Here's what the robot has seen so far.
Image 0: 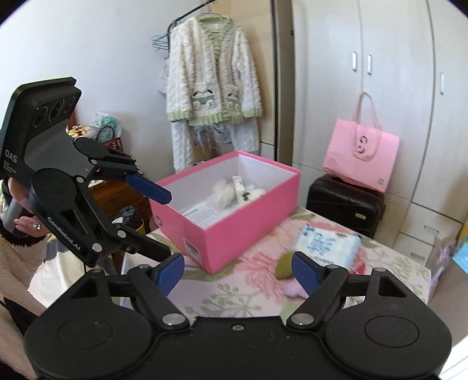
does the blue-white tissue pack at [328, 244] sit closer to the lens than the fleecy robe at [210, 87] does Yes
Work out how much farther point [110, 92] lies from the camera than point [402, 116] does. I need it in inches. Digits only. 19.4
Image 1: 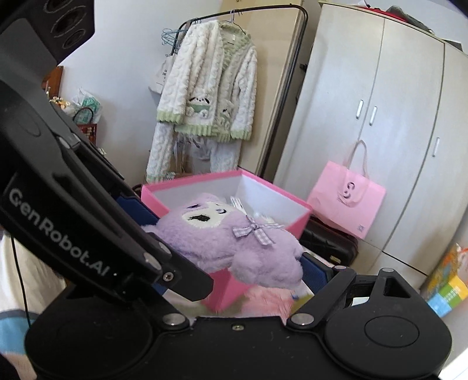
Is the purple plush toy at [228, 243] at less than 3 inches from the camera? No
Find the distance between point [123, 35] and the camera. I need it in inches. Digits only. 36.7
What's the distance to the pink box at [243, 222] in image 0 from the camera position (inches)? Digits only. 14.8
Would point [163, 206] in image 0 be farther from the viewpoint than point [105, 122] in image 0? No
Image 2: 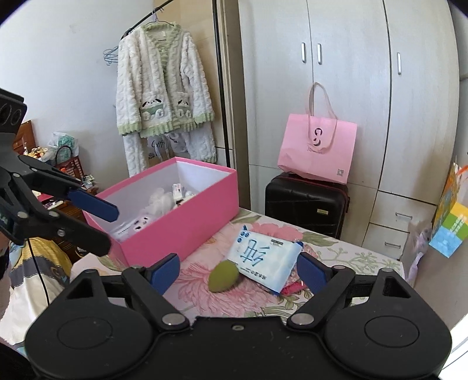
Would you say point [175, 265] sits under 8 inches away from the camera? Yes
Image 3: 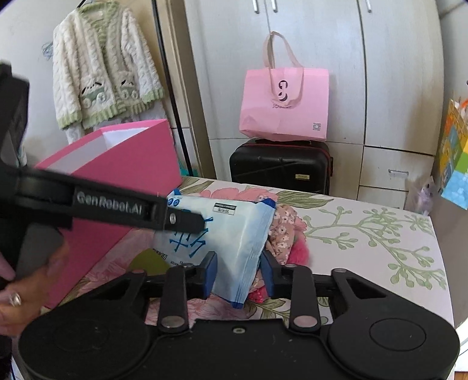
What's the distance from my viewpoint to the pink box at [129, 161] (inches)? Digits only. 10.3
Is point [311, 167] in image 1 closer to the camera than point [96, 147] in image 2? Yes
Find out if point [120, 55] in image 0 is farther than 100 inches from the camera No
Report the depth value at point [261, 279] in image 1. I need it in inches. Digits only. 4.5
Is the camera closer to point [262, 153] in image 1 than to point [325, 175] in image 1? No
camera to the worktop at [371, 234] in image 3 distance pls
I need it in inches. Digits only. 8.3
